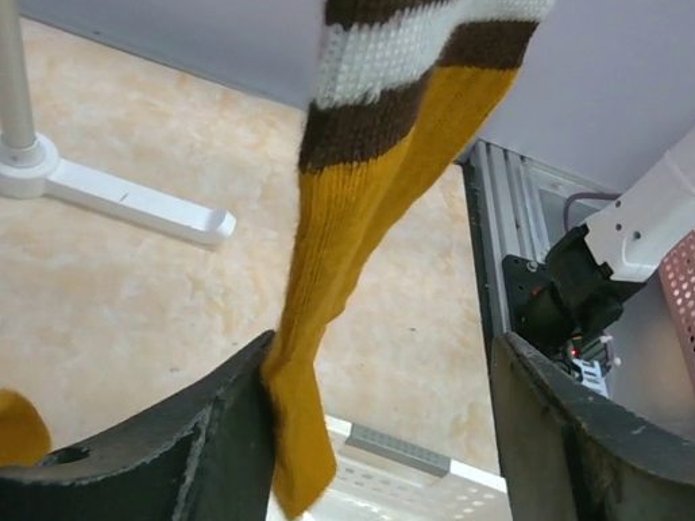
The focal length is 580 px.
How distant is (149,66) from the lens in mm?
683

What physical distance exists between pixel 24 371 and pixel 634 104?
778 mm

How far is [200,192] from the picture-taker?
601 millimetres

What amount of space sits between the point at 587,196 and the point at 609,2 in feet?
0.90

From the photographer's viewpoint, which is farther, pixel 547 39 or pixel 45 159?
pixel 547 39

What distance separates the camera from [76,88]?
62.4 centimetres

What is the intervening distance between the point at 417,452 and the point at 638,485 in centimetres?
38.0

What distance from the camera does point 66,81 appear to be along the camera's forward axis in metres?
0.62

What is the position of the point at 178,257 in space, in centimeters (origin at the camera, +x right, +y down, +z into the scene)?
(-15.3, -0.3, 54.6)

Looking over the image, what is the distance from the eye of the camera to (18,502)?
1.79 inches

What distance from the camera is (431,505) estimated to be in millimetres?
457

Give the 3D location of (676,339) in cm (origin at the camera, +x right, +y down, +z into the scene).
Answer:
(43.2, 10.3, 73.1)

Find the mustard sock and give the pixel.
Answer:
(346, 259)

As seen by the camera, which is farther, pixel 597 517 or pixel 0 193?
pixel 0 193

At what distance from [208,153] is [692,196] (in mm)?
468

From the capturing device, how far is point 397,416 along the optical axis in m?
0.53

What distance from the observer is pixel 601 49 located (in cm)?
72.2

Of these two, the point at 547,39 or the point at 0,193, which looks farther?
the point at 547,39
